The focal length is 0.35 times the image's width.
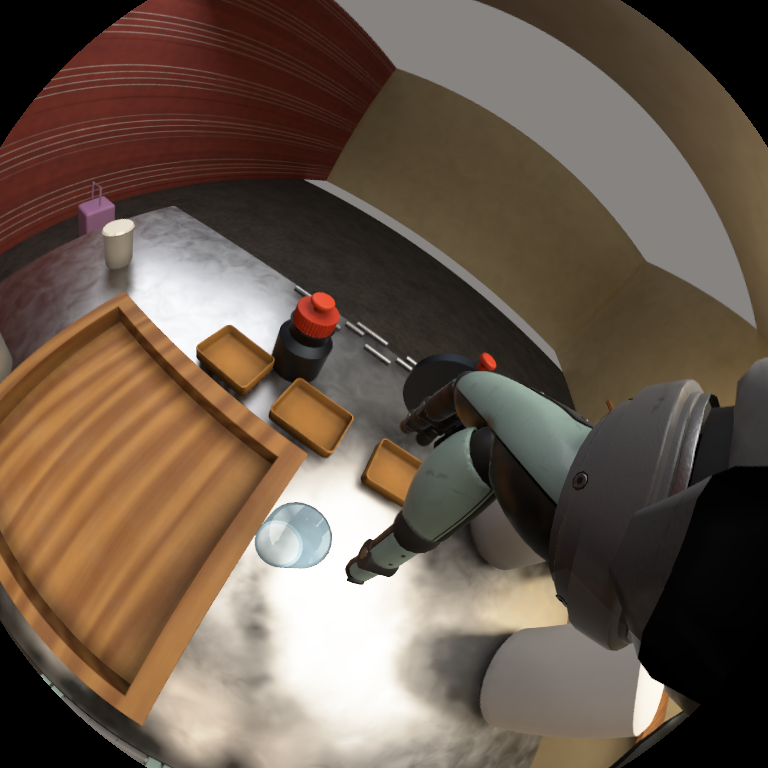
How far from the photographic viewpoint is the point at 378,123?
4.138 m

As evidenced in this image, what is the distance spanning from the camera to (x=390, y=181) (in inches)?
196.69

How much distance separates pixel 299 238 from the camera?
2704mm

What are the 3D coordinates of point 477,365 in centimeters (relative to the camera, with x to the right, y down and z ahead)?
(15.6, -3.1, 43.5)

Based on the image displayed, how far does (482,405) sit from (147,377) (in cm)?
43.8

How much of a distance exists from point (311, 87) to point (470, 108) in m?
3.281

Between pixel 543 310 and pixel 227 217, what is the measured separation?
6467 millimetres

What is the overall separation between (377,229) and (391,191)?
1871 millimetres

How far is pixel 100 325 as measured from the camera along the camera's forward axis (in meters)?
0.262

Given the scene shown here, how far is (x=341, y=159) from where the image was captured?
193.23 inches

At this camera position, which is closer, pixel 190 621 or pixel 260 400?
pixel 190 621

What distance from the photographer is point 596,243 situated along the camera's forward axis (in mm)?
4157

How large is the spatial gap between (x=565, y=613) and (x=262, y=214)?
405.2cm

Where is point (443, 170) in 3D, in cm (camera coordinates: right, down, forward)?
(128.3, -460.5, 450.6)

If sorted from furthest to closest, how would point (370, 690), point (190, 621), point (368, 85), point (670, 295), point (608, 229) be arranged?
point (608, 229) → point (368, 85) → point (670, 295) → point (370, 690) → point (190, 621)

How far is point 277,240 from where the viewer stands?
2.454 m

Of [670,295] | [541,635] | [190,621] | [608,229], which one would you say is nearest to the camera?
[190,621]

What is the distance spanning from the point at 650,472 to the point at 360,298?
2638 mm

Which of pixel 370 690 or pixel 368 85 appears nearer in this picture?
pixel 370 690

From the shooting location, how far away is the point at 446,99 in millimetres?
3383

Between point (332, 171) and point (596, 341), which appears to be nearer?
point (596, 341)

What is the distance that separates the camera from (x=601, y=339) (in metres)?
4.466

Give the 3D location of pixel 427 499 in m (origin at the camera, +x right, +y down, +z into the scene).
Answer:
(0.015, 0.040, 0.089)
